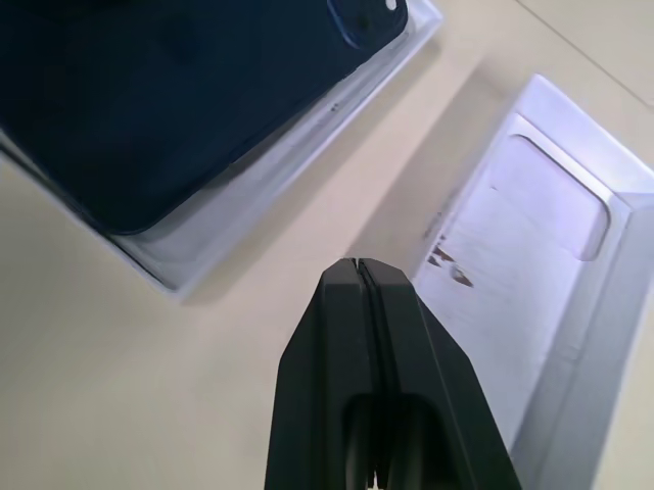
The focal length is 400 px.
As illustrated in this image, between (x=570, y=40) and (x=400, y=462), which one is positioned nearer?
(x=400, y=462)

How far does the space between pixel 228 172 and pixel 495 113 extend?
140mm

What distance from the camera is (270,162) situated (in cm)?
15.9

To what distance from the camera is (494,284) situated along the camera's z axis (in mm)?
178

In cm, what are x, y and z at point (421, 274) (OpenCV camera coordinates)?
(4.1, 1.2, 16.7)

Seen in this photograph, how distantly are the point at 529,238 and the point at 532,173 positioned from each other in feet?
0.115

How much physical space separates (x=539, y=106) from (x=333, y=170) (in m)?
0.114

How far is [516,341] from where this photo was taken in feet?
0.574

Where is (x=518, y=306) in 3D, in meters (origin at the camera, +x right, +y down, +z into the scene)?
(0.089, 0.028, 0.180)

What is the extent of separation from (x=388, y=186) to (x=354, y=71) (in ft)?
0.183

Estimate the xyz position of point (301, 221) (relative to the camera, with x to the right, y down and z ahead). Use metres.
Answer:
(-0.008, -0.009, 0.158)

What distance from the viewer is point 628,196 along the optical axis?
215 mm

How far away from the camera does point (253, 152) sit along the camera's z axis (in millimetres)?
158

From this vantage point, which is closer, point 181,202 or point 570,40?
point 181,202

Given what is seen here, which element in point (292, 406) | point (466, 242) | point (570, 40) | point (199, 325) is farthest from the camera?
point (570, 40)

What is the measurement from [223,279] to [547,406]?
0.143m

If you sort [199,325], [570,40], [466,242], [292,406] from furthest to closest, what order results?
[570,40] > [466,242] > [199,325] > [292,406]

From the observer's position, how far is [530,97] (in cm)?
19.7

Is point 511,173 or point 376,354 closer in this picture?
point 376,354

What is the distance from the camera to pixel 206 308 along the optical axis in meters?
0.137

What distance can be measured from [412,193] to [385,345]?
123 millimetres

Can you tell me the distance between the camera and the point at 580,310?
18.7 centimetres

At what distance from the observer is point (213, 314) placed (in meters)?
0.138
